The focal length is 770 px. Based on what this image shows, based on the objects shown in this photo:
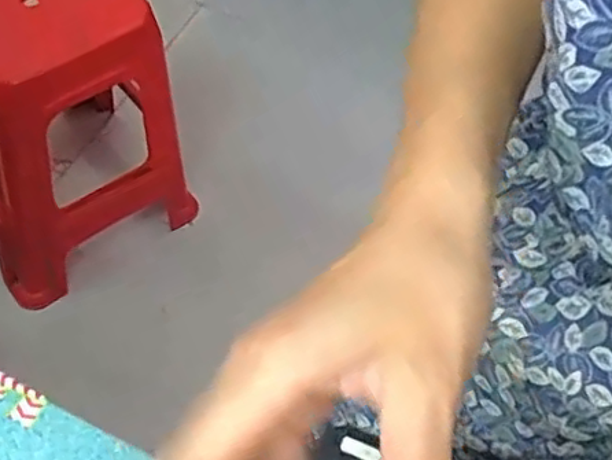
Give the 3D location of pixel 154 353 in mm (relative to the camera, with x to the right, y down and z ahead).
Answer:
(-272, 222, 1360)

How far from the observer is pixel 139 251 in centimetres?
137.2

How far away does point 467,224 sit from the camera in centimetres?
25.5

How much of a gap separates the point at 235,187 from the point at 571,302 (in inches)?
50.68

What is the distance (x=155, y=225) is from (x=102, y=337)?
0.225 metres

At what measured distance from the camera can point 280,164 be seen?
67.59 inches

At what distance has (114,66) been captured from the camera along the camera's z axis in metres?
1.110

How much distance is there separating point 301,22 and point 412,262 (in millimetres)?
1606

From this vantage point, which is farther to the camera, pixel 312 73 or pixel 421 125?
pixel 312 73

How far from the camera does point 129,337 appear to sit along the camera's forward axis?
134.8 cm

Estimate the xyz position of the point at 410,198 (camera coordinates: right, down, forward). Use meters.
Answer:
(0.034, -0.010, 0.270)

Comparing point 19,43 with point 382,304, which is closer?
point 382,304

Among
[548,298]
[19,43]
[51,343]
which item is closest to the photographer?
[548,298]

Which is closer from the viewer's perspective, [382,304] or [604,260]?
[382,304]

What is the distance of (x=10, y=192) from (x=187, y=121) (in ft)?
1.679

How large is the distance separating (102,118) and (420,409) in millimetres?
1414

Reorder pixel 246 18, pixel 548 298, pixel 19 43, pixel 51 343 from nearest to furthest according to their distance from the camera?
1. pixel 548 298
2. pixel 19 43
3. pixel 51 343
4. pixel 246 18

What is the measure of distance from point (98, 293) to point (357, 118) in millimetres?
746

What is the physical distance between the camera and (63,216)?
47.16 inches

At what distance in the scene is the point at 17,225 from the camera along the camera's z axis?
116.5 cm

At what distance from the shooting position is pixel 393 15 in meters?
1.810

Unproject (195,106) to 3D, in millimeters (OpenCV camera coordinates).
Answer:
(-229, -253, 1599)

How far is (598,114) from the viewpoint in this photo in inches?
11.79
